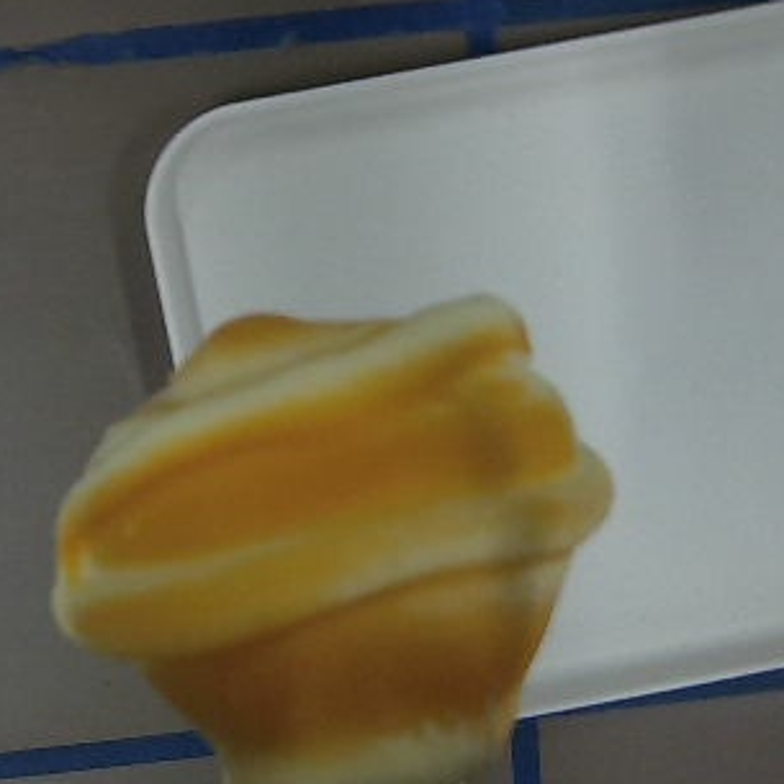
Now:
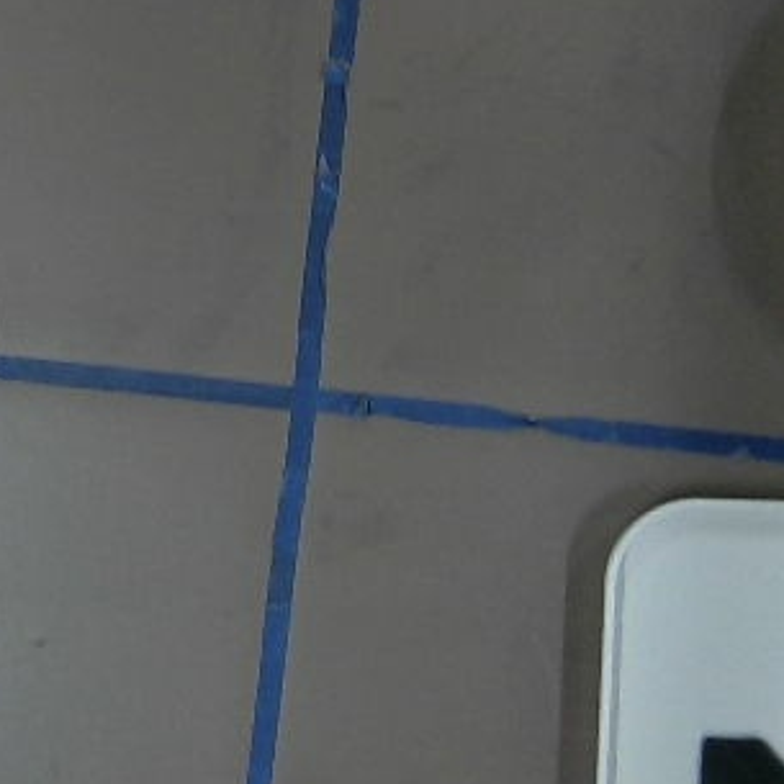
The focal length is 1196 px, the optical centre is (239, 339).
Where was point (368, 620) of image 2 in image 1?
out of view
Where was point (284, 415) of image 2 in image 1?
out of view
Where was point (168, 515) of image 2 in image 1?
out of view
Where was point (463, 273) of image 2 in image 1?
out of view
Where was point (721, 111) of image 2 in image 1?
out of view
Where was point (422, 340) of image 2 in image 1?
out of view
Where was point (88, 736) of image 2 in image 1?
out of view
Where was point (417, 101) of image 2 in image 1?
out of view
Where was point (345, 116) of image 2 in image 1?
out of view
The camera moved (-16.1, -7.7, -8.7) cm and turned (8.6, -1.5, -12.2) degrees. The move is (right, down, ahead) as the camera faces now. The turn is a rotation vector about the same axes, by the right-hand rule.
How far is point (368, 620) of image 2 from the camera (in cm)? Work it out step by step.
In image 1: out of view, so can't triangulate
Depth by eye ≈ 47.9 cm
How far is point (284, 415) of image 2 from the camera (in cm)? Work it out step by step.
In image 1: out of view, so can't triangulate
Depth by eye ≈ 47.6 cm
